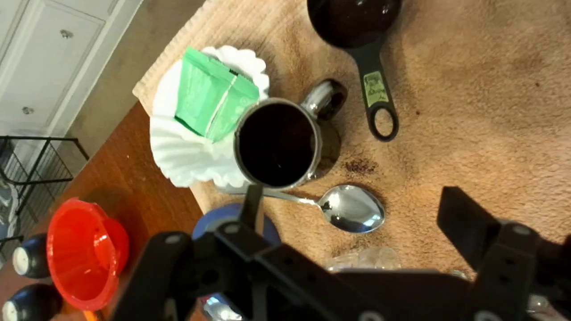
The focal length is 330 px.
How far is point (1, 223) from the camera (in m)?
1.403
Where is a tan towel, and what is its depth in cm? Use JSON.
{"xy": [476, 54], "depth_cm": 26.8}
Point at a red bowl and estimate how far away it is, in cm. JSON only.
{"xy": [88, 241], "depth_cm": 47.9}
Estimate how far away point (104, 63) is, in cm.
169.1
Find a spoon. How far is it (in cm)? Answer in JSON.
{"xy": [351, 207], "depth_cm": 30.0}
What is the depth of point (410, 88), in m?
0.291
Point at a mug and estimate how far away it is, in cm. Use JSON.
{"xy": [286, 135], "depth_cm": 29.5}
